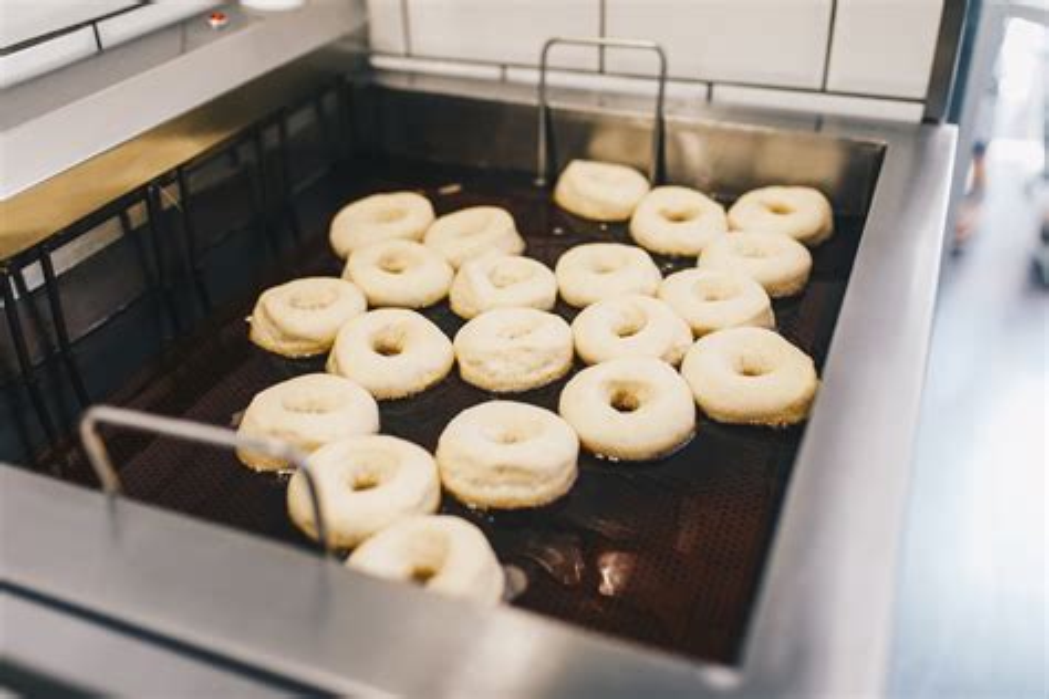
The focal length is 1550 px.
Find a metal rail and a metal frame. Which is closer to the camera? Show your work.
Metal rail: pixel (189, 436), depth: about 86.0 cm
Metal frame: pixel (547, 109), depth: about 148.2 cm
Comparison: 86.0 < 148.2
Closer: metal rail
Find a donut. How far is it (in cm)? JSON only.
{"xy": [434, 558], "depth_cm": 99.5}
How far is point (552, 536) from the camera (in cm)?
106.5
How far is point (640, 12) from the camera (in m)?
1.441
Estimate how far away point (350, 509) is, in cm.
103.4
